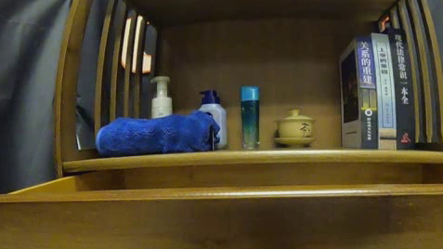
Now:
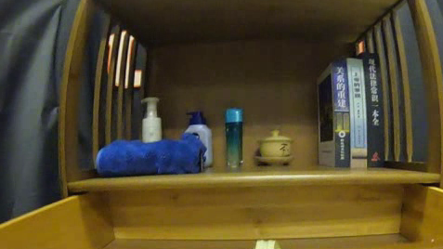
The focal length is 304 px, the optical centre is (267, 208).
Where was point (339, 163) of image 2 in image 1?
[366, 144]
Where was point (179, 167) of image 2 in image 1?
[187, 145]
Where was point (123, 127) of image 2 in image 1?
[131, 109]
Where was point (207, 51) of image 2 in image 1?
[221, 30]
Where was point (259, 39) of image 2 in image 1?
[276, 17]
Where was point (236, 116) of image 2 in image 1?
[252, 94]
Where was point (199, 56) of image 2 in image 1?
[212, 35]
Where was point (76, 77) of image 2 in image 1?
[75, 51]
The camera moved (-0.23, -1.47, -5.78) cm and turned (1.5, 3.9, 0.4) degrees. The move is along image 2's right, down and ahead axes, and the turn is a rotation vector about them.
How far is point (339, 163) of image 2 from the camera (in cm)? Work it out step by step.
In image 1: (366, 144)
Lens distortion: too large to triangulate
Estimated depth: about 59.2 cm
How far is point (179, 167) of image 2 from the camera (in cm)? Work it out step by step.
In image 1: (187, 145)
Lens distortion: too large to triangulate
Estimated depth: about 46.3 cm
